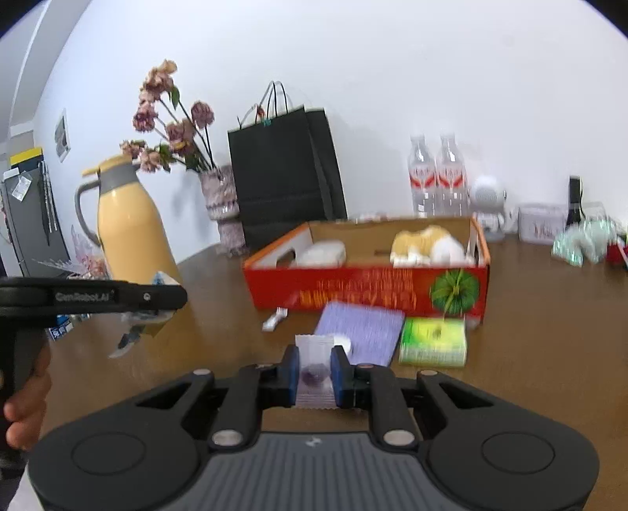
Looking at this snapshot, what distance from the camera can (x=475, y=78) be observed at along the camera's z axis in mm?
436

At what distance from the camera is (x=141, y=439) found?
0.049 metres

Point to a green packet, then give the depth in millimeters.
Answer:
[434, 342], 255 millimeters

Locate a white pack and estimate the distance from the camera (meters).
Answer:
(324,254), 0.484 meters

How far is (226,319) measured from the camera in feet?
1.390

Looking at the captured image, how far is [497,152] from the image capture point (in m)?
0.493

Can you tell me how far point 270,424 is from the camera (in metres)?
0.229

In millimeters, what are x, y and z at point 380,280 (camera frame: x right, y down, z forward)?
(73, -2, 326)

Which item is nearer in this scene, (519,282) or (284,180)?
(519,282)

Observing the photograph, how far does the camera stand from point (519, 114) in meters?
0.427

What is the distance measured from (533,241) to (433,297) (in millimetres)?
361

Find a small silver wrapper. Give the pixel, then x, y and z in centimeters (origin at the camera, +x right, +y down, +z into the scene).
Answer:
[275,319], at (-5.4, 5.0, 38.6)

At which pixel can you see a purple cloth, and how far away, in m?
(365, 326), 0.314 m

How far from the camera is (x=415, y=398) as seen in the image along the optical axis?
0.084 metres

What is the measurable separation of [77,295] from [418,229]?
499 mm

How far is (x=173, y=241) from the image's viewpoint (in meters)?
1.101

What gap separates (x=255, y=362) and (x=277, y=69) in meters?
0.715

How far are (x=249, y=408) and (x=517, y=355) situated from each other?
0.895 ft

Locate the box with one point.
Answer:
(353, 291)

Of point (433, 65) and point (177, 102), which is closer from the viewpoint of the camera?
point (433, 65)

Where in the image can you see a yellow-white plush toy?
(428, 244)

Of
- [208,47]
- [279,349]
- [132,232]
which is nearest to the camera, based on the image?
[279,349]

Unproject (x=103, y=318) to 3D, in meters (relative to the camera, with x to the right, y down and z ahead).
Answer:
(-0.480, 0.081, 0.527)
